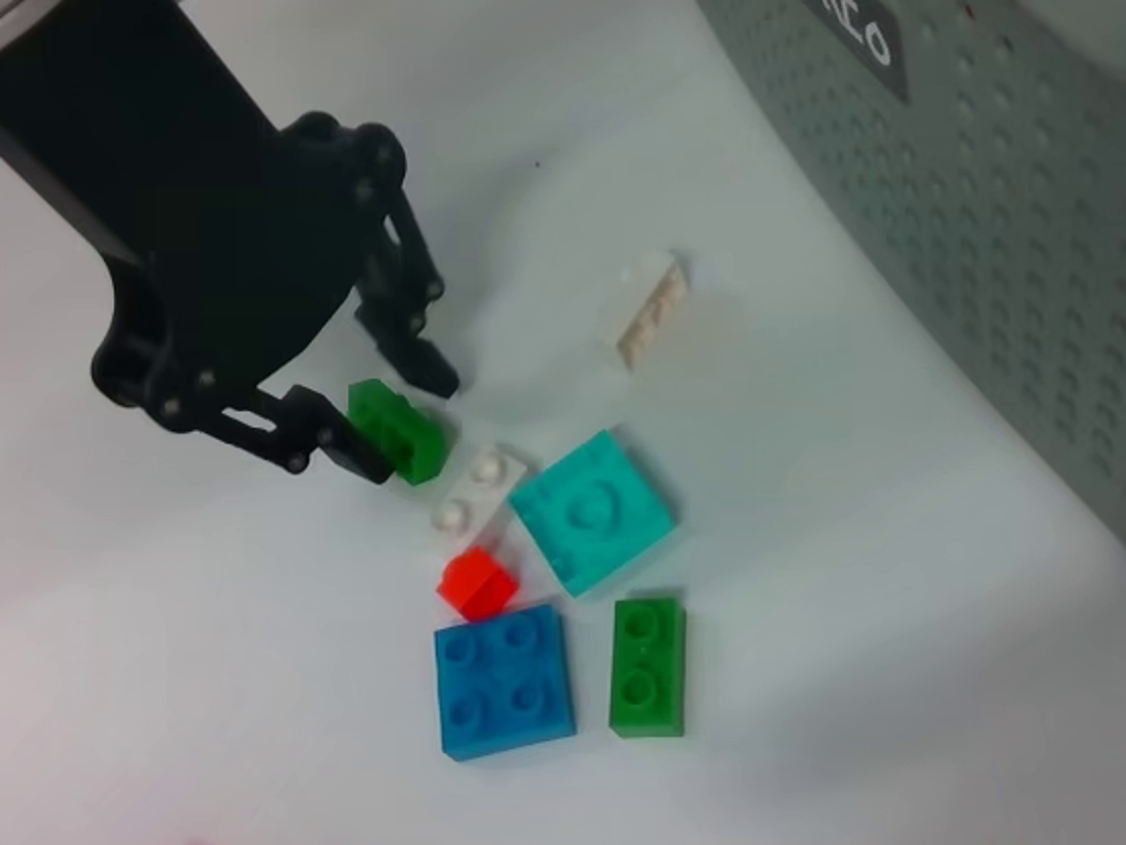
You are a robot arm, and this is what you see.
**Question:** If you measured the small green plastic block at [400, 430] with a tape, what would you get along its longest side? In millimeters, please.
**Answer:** 35 millimeters

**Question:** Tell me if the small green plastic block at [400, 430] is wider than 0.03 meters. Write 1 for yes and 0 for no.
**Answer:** 0

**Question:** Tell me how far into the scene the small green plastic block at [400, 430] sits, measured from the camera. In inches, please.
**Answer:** 13.2 inches

